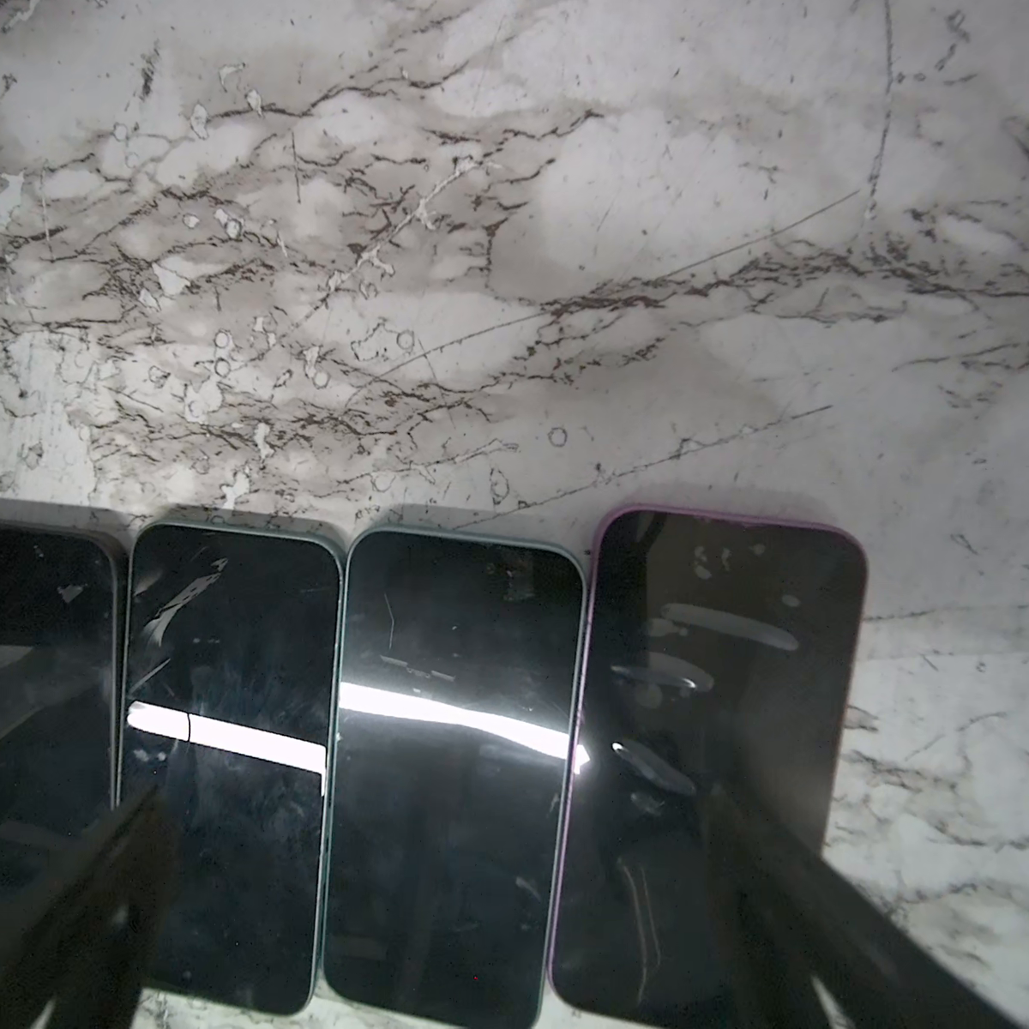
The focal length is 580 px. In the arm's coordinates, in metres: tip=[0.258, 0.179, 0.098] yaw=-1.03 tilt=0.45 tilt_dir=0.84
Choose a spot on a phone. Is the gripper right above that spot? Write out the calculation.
Phone: pixel (725, 602)
Going straight down, the gripper lands at: (466, 664)
Offset right in the image ≈ 0.072 m
Offset up in the image ≈ 0.021 m
Image right, in the arm's axes = (cos(yaw), sin(yaw)) = (cos(-1.03), sin(-1.03)) = (0.515, -0.857)
Image up, in the arm's axes = (-sin(yaw), cos(yaw)) = (0.857, 0.515)
Move = offset right × image right + offset up × image up = 0.072 × (0.515, -0.857) + 0.021 × (0.857, 0.515) = (0.055, -0.051) m
Target = tip + move = (0.258, 0.179) + (0.055, -0.051) = (0.313, 0.128) m
Length of the move = √(0.055² + (-0.051)²) = 0.075 m
Lined up (within 0.02 m)? 0.075 ≥ 0.02, so no
